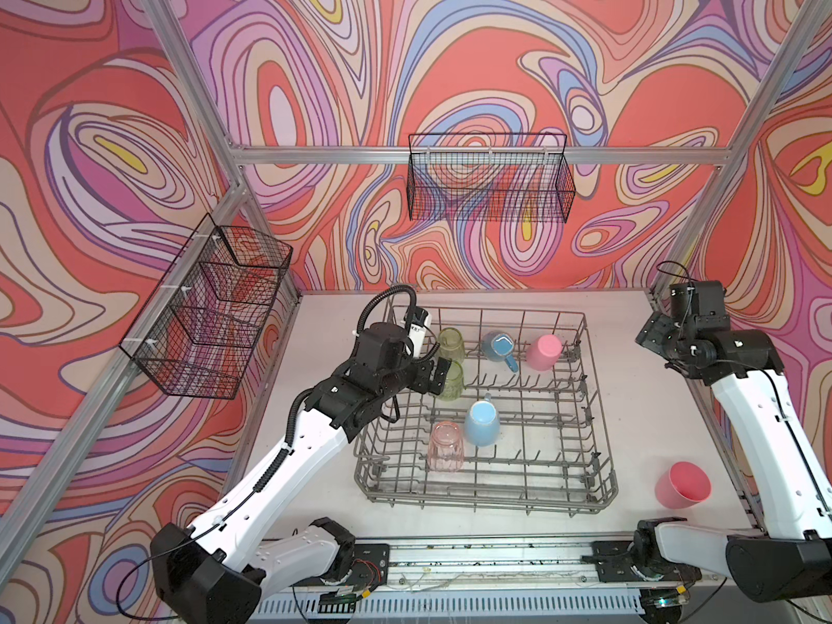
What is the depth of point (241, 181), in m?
0.943
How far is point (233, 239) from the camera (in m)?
0.958
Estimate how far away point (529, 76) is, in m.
0.835
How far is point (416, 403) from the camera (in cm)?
89.1
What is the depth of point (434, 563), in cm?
75.7
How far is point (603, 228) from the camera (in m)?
1.122
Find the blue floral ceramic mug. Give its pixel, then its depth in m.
(496, 346), 0.898 m
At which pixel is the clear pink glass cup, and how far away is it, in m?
(446, 443), 0.784 m
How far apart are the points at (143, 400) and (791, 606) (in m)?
1.249
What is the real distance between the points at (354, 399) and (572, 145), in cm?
81.2
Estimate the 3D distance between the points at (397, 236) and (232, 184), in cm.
42.6
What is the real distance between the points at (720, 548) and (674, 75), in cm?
90.7
